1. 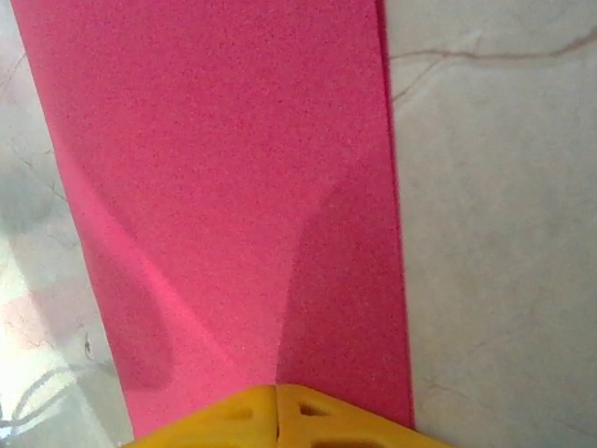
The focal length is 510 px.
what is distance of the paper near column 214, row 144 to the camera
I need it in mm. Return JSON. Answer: {"answer_mm": 85}
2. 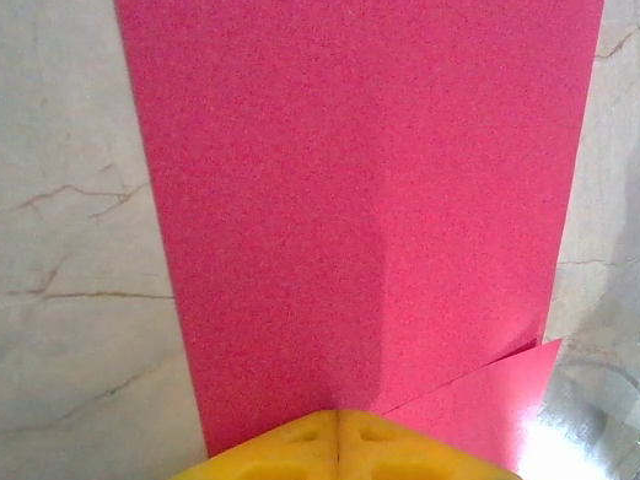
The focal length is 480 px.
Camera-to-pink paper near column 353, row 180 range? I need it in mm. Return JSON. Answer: {"answer_mm": 80}
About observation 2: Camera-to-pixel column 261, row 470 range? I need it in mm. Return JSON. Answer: {"answer_mm": 71}
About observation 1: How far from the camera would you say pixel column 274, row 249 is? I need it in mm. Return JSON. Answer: {"answer_mm": 82}
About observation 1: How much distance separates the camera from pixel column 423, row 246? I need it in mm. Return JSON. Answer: {"answer_mm": 64}
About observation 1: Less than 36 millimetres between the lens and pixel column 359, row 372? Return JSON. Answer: {"answer": false}
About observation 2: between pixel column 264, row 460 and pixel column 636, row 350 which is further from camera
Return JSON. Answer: {"answer": "pixel column 636, row 350"}
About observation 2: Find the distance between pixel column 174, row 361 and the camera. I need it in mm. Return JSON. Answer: {"answer_mm": 68}
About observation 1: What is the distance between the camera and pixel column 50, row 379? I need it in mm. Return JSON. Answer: {"answer_mm": 202}
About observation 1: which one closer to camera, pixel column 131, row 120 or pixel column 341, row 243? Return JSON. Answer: {"answer": "pixel column 341, row 243"}
